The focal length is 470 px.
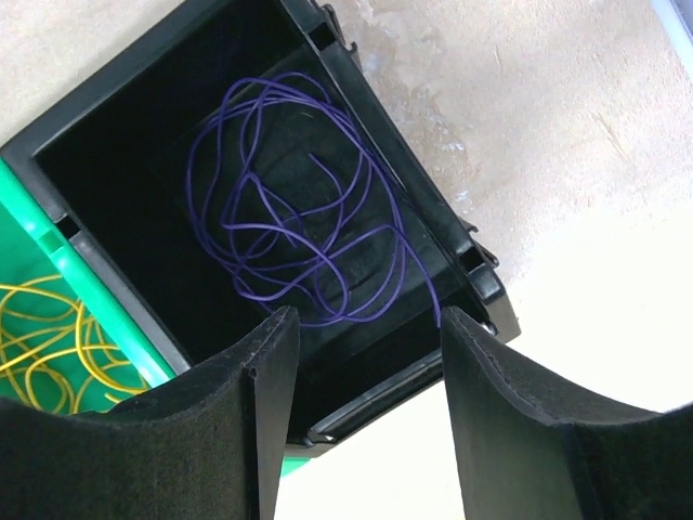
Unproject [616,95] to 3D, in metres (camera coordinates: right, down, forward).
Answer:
(0.131, -0.080, 0.221)

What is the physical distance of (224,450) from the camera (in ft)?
0.251

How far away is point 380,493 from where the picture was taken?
27.2 cm

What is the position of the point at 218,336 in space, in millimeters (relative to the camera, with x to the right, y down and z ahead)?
(-55, 33, 206)

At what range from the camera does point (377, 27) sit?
226 mm

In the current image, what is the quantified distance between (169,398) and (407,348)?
0.157m

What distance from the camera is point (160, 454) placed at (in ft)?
0.179

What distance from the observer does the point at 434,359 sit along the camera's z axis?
20.6cm

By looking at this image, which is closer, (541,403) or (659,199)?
(541,403)

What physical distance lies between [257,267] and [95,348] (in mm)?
87

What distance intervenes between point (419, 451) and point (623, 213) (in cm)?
16.9

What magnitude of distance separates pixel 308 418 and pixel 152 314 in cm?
9.2

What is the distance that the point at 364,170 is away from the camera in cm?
23.5

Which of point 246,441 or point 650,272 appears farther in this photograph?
point 650,272

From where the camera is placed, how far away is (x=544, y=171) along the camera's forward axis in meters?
0.231

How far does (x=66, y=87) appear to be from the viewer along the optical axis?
0.802 feet

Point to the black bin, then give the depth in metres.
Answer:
(112,173), 0.205 metres
